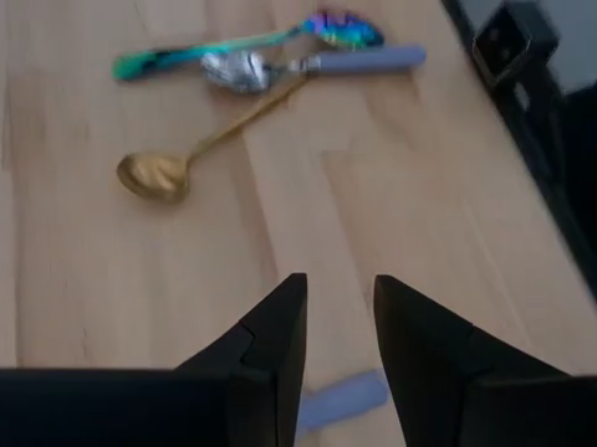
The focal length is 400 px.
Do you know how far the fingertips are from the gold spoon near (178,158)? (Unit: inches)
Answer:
Measured from the fingertips, the gold spoon near (178,158) is 7.1 inches away.
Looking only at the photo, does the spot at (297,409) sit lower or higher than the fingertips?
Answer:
In the photo, the spot at (297,409) appears lower than the fingertips.
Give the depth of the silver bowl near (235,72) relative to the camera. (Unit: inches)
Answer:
Measured from the camera, the silver bowl near (235,72) is 10.5 inches away.
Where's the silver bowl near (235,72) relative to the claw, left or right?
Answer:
In this image, the silver bowl near (235,72) sits on the gripper's left.
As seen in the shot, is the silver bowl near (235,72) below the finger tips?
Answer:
No.
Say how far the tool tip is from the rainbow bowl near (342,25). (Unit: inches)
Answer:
The distance from the fingertips to the rainbow bowl near (342,25) is 10.1 inches.
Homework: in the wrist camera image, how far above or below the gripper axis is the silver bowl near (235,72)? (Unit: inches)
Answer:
To bring the jaws onto the silver bowl near (235,72) vertically in the wrist view, the gripper should travel 2.4 inches up.
